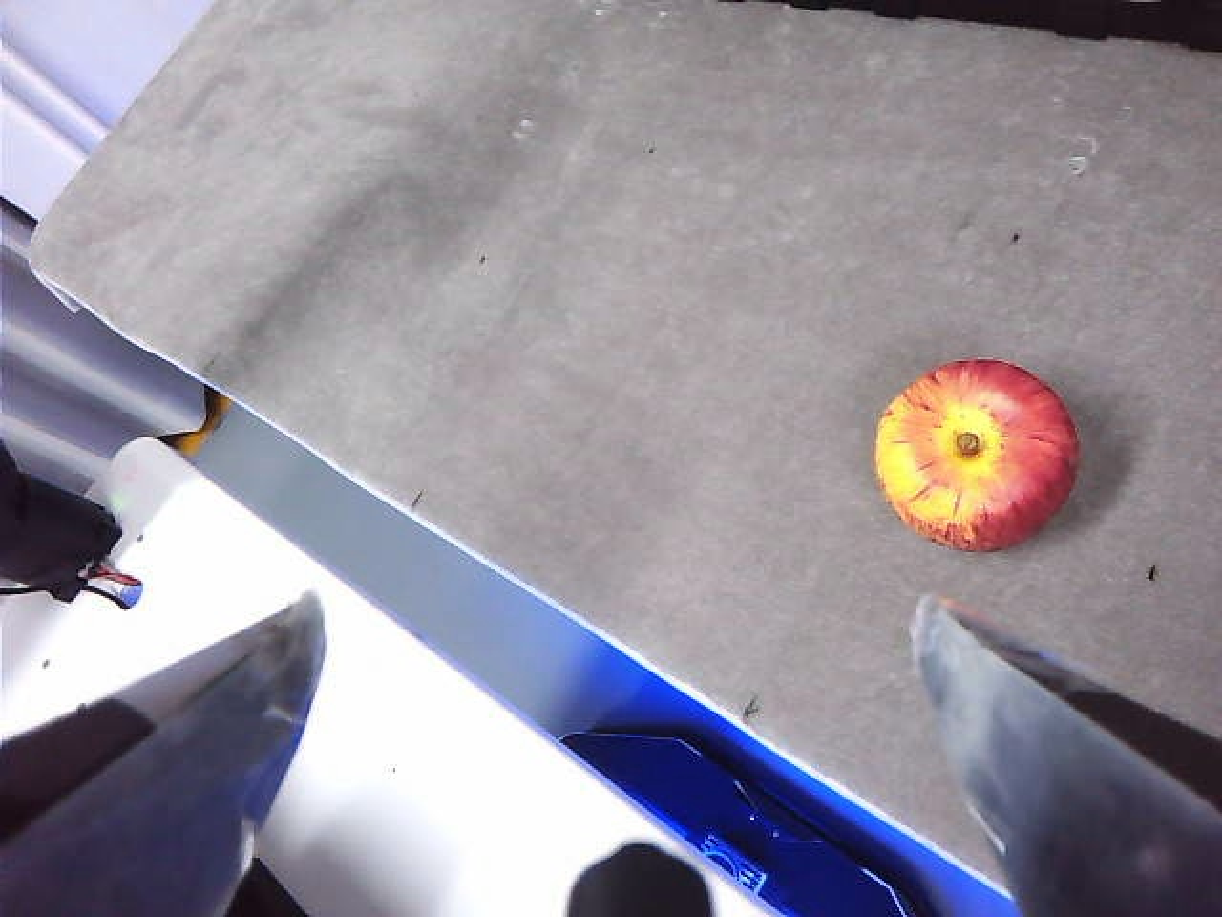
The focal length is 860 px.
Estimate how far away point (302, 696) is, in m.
0.12
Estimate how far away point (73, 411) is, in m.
1.63
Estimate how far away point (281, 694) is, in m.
0.11
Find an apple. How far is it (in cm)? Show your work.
Position in the image: (978, 440)
Edge pixels: (907, 523), (1045, 386)
Apparent span = √((1045 − 907)² + (523 − 386)²) = 194 px
True span ≈ 6.8 cm
Depth = focal length × true span / apparent span = 860 × 6.8 / 194 = 30.1 cm
